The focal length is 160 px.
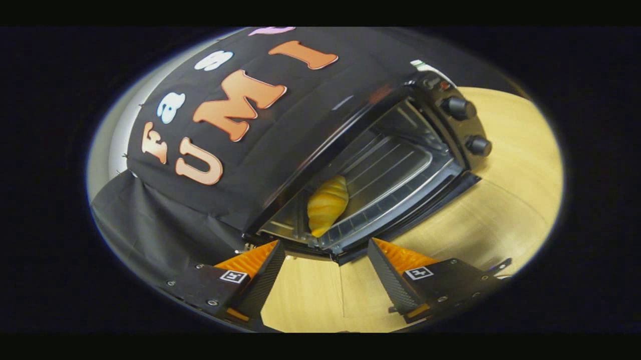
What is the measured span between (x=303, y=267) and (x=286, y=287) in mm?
116

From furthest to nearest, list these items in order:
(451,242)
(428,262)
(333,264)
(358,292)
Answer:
(333,264), (358,292), (451,242), (428,262)

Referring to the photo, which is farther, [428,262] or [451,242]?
[451,242]

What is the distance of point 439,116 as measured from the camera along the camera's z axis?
13.9cm

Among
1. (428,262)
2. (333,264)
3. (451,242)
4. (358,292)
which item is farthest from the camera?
(333,264)

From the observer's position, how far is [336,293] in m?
0.26

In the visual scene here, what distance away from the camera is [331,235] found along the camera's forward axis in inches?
11.02

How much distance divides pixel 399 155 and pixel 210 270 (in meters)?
0.33

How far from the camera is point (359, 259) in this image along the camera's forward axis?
28.4cm

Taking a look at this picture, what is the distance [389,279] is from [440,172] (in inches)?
7.89

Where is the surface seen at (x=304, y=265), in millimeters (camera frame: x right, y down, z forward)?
(-57, 260, 417)

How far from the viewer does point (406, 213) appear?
0.23 metres

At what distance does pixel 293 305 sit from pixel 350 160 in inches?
19.73

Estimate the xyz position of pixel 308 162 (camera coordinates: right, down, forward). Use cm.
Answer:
(-1.7, -2.9, 16.9)

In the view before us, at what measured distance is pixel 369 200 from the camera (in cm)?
27.0

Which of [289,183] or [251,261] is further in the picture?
[289,183]

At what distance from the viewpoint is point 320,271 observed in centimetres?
34.7

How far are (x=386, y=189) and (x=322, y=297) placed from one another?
292 millimetres

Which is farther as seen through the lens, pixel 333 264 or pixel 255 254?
pixel 333 264

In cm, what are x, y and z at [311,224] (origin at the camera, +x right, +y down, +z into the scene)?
(-2.4, 7.8, 28.9)

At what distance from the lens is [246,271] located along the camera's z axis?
0.275 feet

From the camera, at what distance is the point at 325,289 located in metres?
0.29
